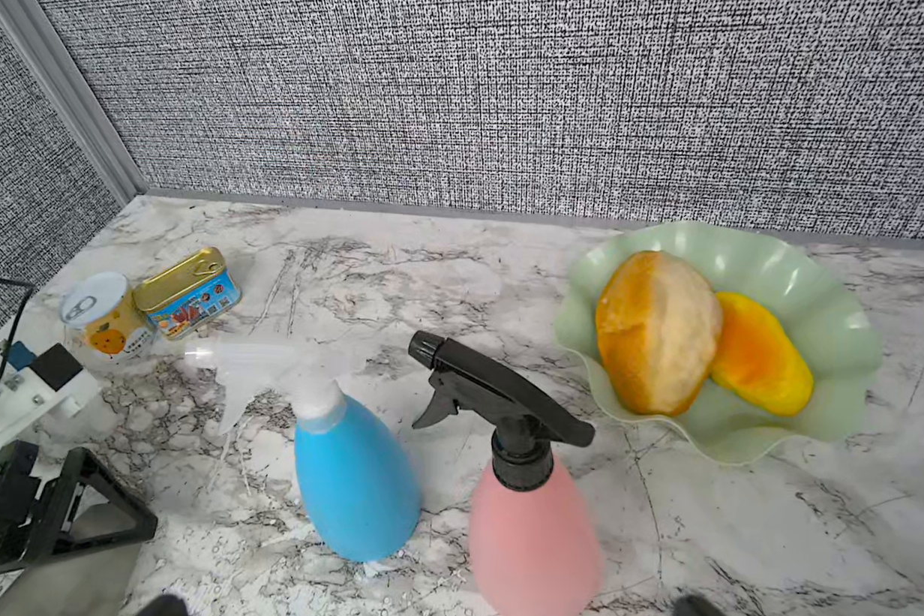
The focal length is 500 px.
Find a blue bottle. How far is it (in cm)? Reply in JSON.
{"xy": [353, 467], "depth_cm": 32.0}
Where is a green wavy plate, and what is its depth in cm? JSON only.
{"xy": [753, 264], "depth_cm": 44.6}
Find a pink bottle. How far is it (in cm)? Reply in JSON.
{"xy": [538, 564], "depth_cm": 28.5}
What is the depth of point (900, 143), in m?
0.451
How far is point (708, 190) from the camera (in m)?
0.531
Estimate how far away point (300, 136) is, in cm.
64.8
